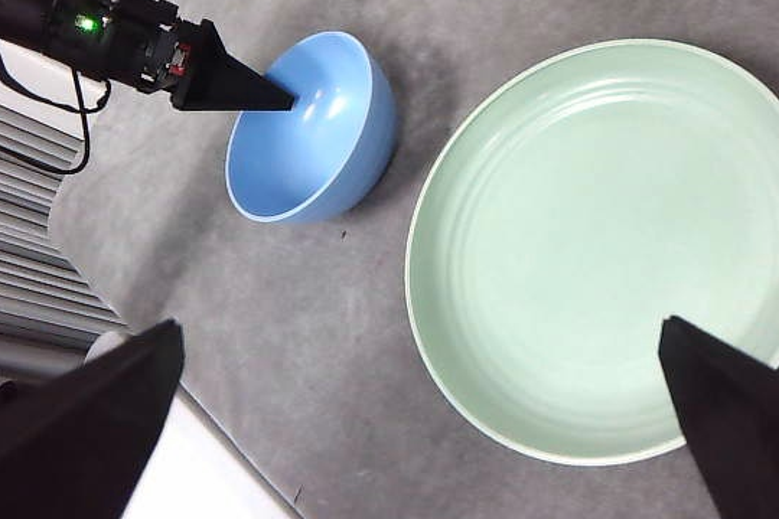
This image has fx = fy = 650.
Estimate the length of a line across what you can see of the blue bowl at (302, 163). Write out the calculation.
True size ≈ 12.8 cm
Edges: (260, 220), (368, 55)
Size in pixels = sqrt((368 - 260)^2 + (220 - 55)^2) = 197 px
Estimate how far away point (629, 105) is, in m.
0.332
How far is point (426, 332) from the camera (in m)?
0.335
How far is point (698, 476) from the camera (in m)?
0.258
